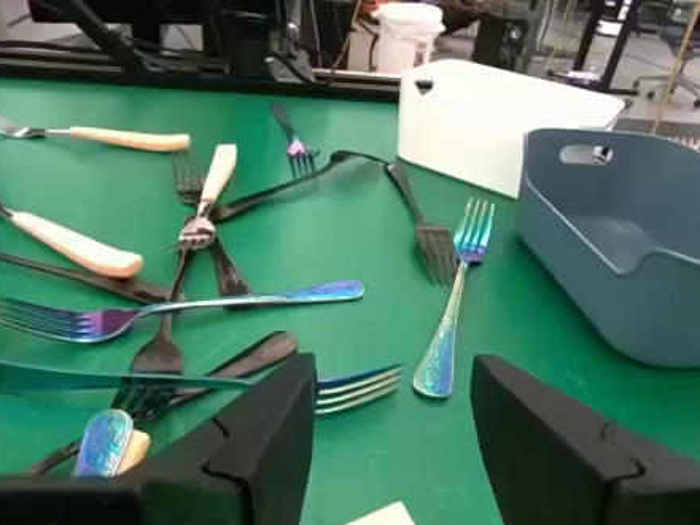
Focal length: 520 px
[request] Measuring sideways from the grey-blue bin seen at [649, 221], which edge of the frame, left or right, could a ruler reach in the shortest distance?
[reply] right
[request] To move the grey-blue bin seen at [649, 221] farther from the frame's centre, would a left or right pan of the camera help?
[reply] left
